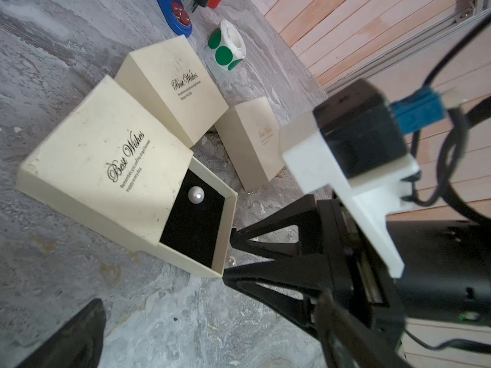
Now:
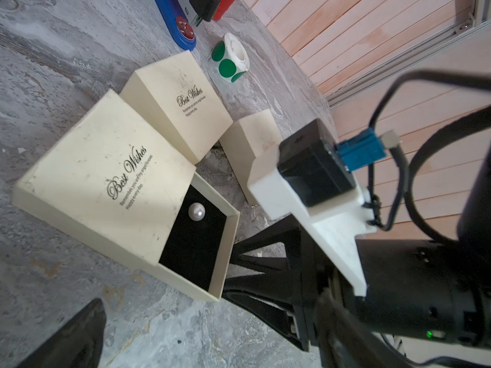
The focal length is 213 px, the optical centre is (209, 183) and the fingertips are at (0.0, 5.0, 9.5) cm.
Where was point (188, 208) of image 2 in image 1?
[187, 191]
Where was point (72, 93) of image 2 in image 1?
[67, 75]
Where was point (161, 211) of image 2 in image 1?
[160, 194]
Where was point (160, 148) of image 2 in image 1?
[158, 133]
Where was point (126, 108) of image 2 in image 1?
[123, 93]
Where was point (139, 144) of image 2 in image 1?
[136, 129]
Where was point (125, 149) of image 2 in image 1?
[123, 134]
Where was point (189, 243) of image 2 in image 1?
[189, 224]
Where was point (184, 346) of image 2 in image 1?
[180, 324]
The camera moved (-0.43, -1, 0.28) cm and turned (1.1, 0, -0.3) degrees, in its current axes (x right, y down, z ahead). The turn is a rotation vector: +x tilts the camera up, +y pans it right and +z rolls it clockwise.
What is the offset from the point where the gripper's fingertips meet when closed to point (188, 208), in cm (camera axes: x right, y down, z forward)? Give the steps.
Match in image 1: (187, 191)
Lens distortion: small
Without the rotation = (187, 191) rotated by (-1.1, 0, 0.3) degrees = (187, 195)
Shift in y = 195 - 208 = -13 px
Pixels from centre = 195 - 183 = 12 px
Depth = (focal length * move down - pixels from centre * move ahead) / shift = (213 * (-1) - 12 * 0.28) / (-13) = (-213 - 3.36) / (-13) = -216.36 / (-13) = 16.6 cm
Right of the camera ~ -1.7 cm
Down from the camera ~ 1.8 cm
From the fingertips = (right, down, depth) - fingertips = (-1.7, 1.8, 16.6) - (0.0, 5.0, 9.5) = (-1.7, -3.2, 7.1) cm
Between the fingers? no
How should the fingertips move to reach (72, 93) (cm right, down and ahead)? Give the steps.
Match in image 1: (67, 75)
Lens distortion: small, but non-square pixels can throw off triangulation
Depth by eye ~ 15.5 cm
Right of the camera ~ -10.0 cm
Down from the camera ~ -6.2 cm
From the fingertips = (right, down, depth) - fingertips = (-10.0, -6.2, 15.5) - (0.0, 5.0, 9.5) = (-10.0, -11.2, 6.0) cm
Between the fingers? no
